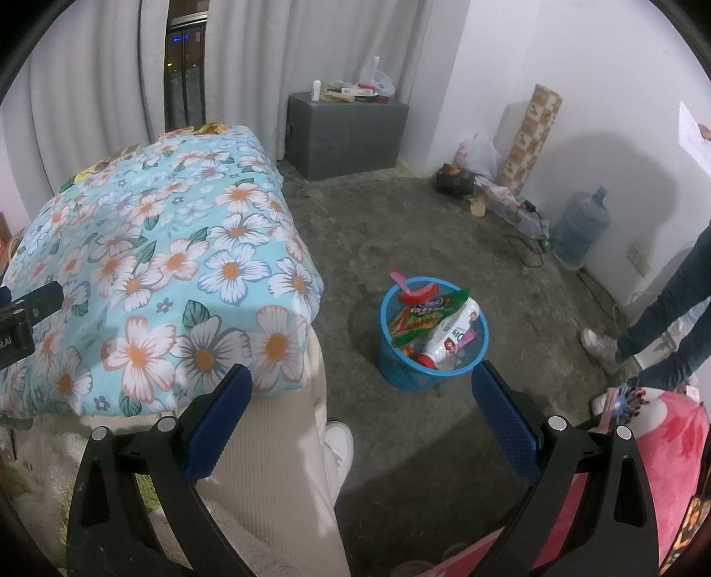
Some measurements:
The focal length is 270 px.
1. Which of the grey cabinet seen at (347, 129) or the table seen at (156, 266) is the shorter distance from the camera? Tell me briefly.
The table, I think.
2. Which has the larger distance to the camera, the surface at (341, 215) or the surface at (433, 389)? Tell me briefly.
It's the surface at (341, 215).
3. Checking: how far is the surface at (164, 110) from my camera right now? Use centimeters. Tell me briefly.
Its depth is about 77.1 cm.
